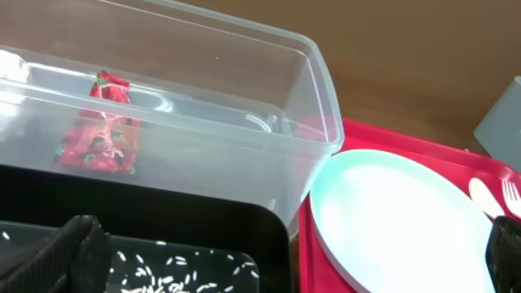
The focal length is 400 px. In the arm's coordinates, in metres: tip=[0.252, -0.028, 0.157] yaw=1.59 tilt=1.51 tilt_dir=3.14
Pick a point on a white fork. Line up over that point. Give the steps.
White fork: pixel (513, 201)
Where the gripper would land: below the image
Offset right in the image ≈ 0.304 m
Offset up in the image ≈ 0.259 m
Image right, in the arm's axes = (cos(yaw), sin(yaw)) = (cos(1.59), sin(1.59)) = (-0.019, 1.000)
Image up, in the arm's axes = (-sin(yaw), cos(yaw)) = (-1.000, -0.019)
Move = offset right × image right + offset up × image up = 0.304 × (-0.019, 1.000) + 0.259 × (-1.000, -0.019) = (-0.265, 0.299) m
Goal = tip + move = (0.252, -0.028) + (-0.265, 0.299) = (-0.013, 0.271) m
Distance to move = √((-0.265)² + 0.299²) = 0.400 m
Lined up before the move (within 0.02 m)? 0.400 ≥ 0.02, so no
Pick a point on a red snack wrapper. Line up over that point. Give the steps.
Red snack wrapper: pixel (100, 140)
Where the gripper would land: below the image
Offset right in the image ≈ -0.096 m
Offset up in the image ≈ 0.129 m
Image right, in the arm's axes = (cos(yaw), sin(yaw)) = (cos(1.59), sin(1.59)) = (-0.019, 1.000)
Image up, in the arm's axes = (-sin(yaw), cos(yaw)) = (-1.000, -0.019)
Move = offset right × image right + offset up × image up = -0.096 × (-0.019, 1.000) + 0.129 × (-1.000, -0.019) = (-0.127, -0.098) m
Goal = tip + move = (0.252, -0.028) + (-0.127, -0.098) = (0.125, -0.126) m
Distance to move = √((-0.127)² + (-0.098)²) = 0.160 m
Lined up before the move (within 0.02 m)? 0.160 ≥ 0.02, so no
